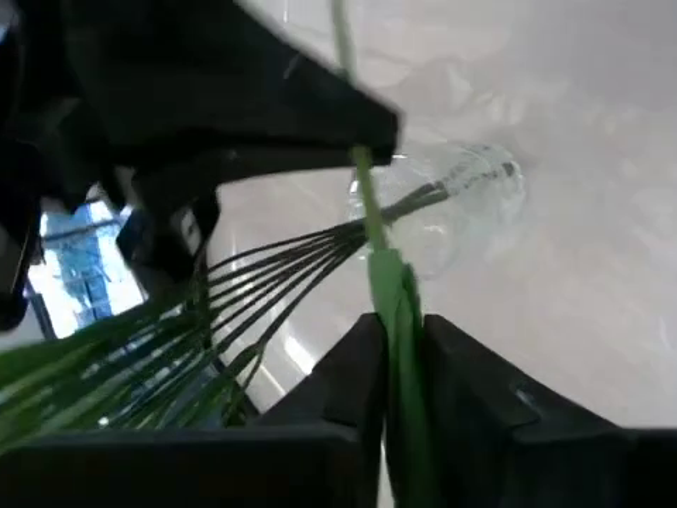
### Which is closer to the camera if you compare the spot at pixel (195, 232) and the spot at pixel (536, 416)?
the spot at pixel (536, 416)

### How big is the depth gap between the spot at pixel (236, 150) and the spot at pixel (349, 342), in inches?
1.8 inches

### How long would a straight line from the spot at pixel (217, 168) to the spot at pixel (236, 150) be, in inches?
0.4 inches

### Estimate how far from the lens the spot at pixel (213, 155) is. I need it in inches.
5.3 inches

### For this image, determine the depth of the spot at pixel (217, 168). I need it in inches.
5.5 inches

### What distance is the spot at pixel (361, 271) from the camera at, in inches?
15.6 inches

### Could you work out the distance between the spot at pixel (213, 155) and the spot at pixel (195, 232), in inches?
2.7 inches

